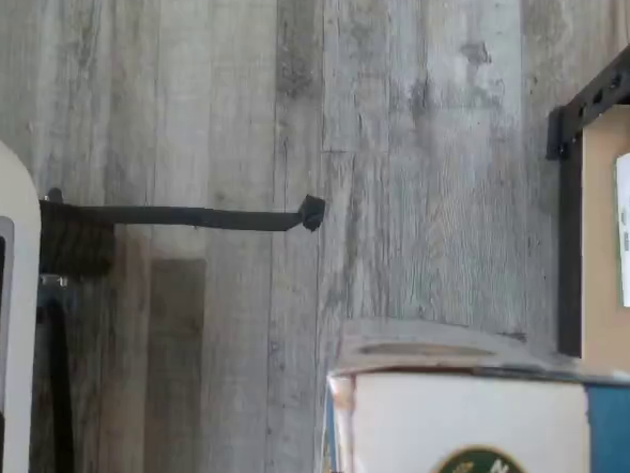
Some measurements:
Relative to the camera, the spot at (103, 291) sits at a depth of 65.5 cm.
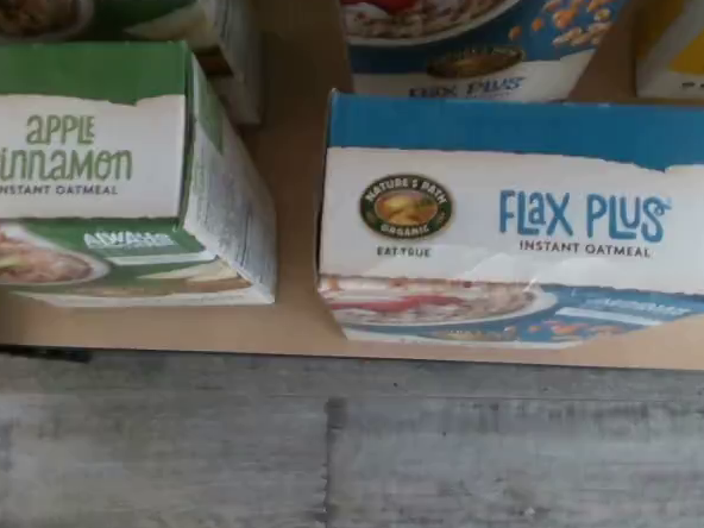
Relative to the camera, the spot at (463, 486) sits at a depth of 48.3 cm.
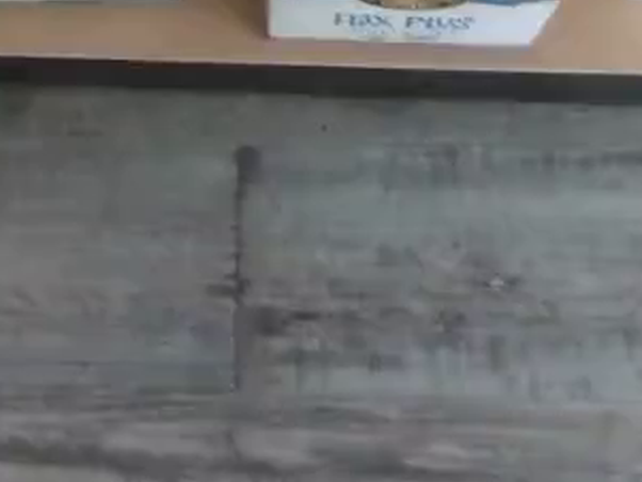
Relative to the camera, the spot at (131, 421) sits at a depth of 68.1 cm.
